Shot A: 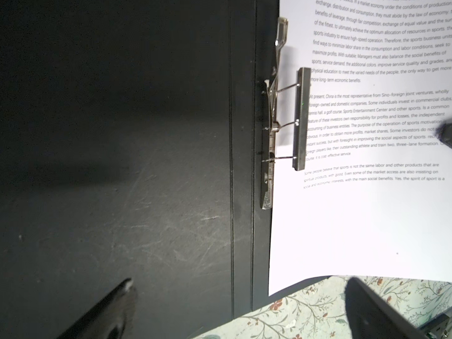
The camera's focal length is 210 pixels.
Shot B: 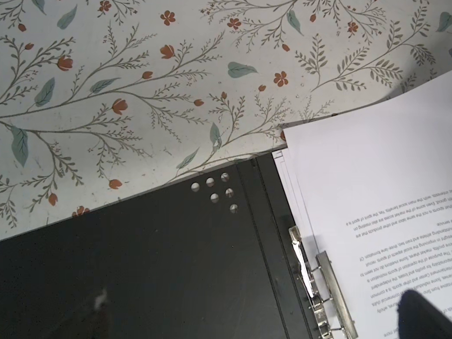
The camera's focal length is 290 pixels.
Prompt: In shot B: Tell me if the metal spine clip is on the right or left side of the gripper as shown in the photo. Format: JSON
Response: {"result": "right"}

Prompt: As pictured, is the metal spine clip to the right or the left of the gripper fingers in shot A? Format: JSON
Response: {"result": "right"}

